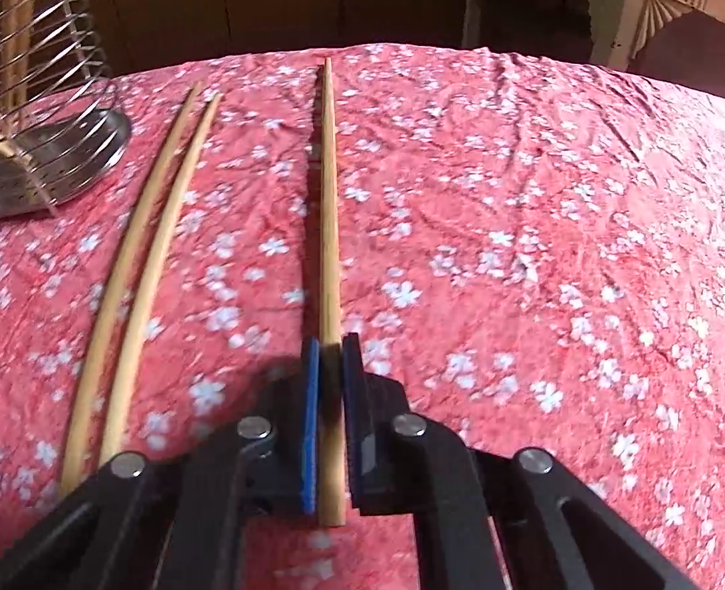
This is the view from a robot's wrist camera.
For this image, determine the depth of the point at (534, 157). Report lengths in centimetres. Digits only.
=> 20.1
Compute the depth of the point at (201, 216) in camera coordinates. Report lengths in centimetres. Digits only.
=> 16.8
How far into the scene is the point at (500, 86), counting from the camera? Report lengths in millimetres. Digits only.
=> 241
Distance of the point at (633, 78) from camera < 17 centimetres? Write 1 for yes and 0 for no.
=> 0
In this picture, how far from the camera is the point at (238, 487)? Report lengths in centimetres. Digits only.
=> 6.6
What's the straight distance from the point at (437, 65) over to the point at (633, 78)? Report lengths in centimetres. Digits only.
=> 21.7
